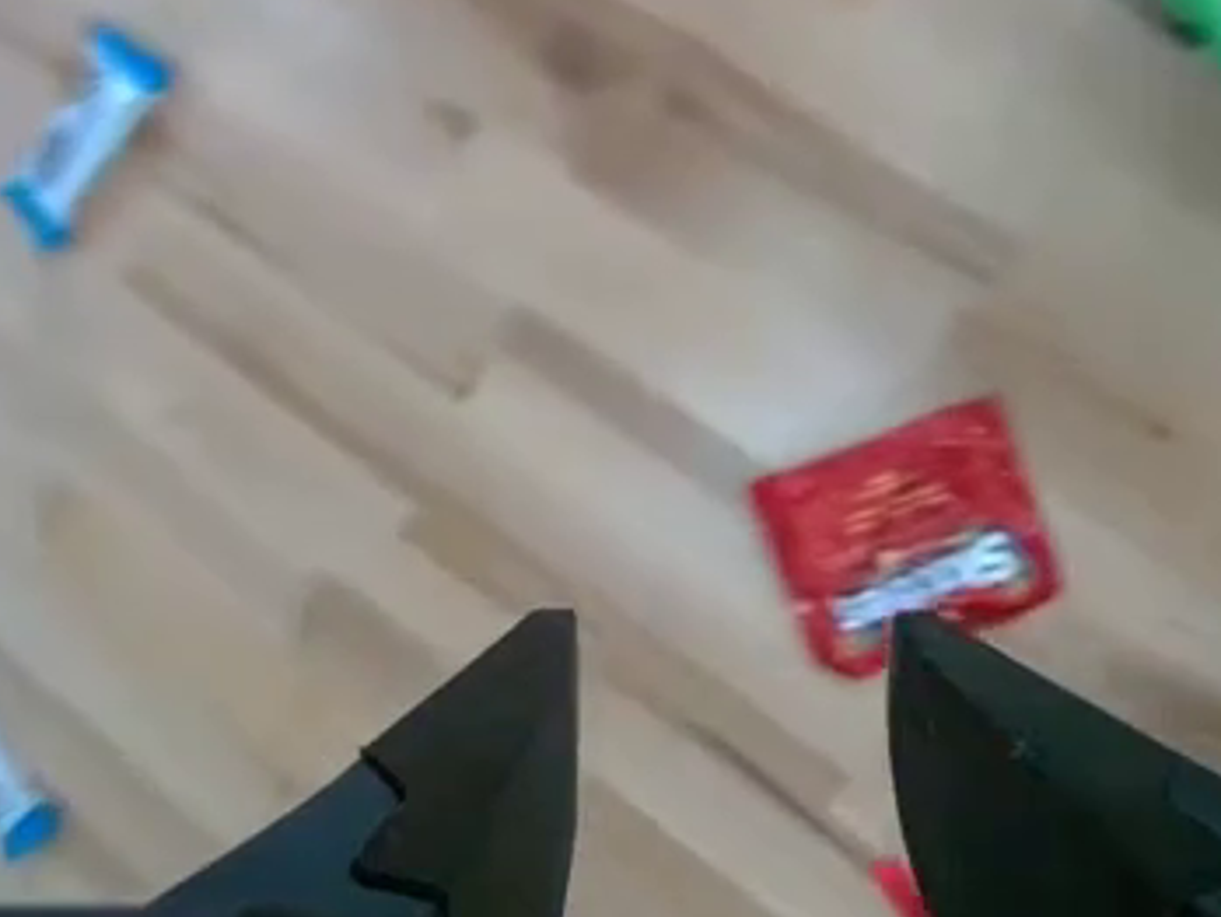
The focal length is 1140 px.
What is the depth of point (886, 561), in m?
0.357
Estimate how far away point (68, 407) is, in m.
0.470
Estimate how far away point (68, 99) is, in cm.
44.8
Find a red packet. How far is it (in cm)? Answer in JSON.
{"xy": [900, 533], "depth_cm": 35.5}
